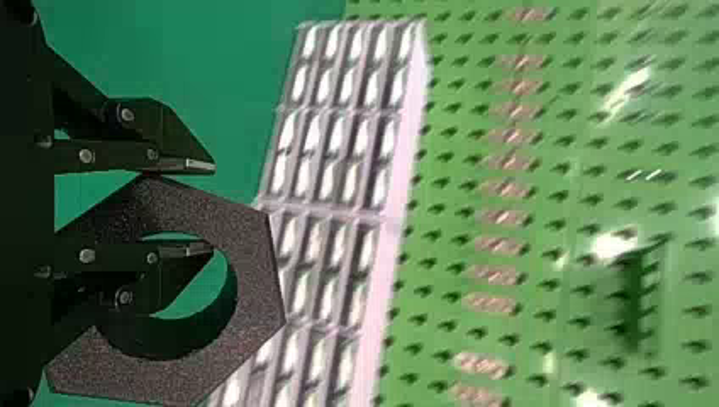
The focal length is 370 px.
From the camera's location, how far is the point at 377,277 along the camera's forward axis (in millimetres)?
551

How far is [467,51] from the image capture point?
2.346 feet

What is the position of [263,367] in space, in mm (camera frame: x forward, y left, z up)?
(537, 144, -236)

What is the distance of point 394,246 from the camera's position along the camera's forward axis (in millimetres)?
634

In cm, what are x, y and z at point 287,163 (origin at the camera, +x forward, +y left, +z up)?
(59.3, 11.9, 7.0)

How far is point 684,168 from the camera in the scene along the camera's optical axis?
1.878 feet

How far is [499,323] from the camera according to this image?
0.602 meters

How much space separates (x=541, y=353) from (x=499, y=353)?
0.064m

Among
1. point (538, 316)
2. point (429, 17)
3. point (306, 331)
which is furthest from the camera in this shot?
point (429, 17)

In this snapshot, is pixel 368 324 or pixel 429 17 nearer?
pixel 368 324

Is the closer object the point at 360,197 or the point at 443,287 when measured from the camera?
the point at 360,197

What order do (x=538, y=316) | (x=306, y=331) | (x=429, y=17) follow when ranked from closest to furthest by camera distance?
(x=306, y=331)
(x=538, y=316)
(x=429, y=17)

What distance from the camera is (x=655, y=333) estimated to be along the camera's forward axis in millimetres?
529

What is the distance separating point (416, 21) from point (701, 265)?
573 millimetres

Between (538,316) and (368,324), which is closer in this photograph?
(368,324)

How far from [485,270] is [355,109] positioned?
0.347 m

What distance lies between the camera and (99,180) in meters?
0.357

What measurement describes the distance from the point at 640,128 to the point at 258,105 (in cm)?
62.7

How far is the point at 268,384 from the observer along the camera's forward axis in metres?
0.530

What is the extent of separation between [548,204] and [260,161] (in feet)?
1.605

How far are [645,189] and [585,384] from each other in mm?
322

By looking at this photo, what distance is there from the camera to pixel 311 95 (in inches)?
24.05

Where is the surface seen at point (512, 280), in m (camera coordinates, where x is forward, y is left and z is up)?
(0.609, -0.253, -0.123)
